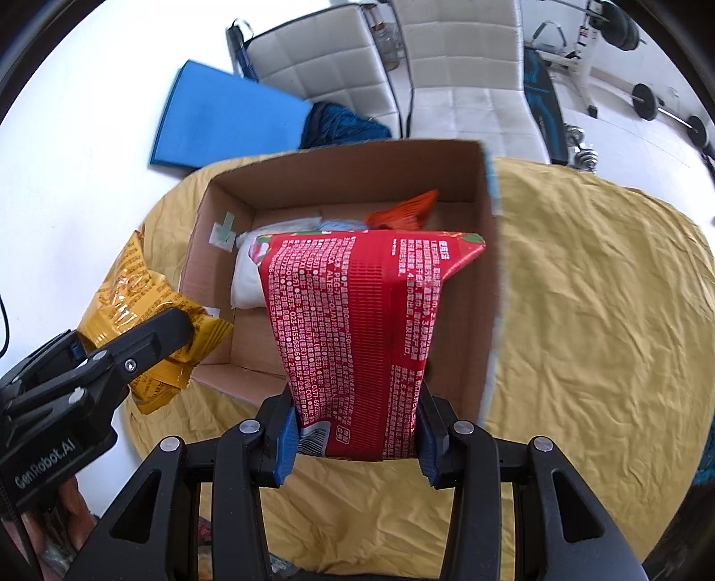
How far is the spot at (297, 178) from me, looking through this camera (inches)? 11.6 inches
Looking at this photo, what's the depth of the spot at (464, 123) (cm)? 64.2 centimeters
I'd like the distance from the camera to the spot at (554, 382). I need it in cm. 23.7 centimeters
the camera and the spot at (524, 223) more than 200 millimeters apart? yes
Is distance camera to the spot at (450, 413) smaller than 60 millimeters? no
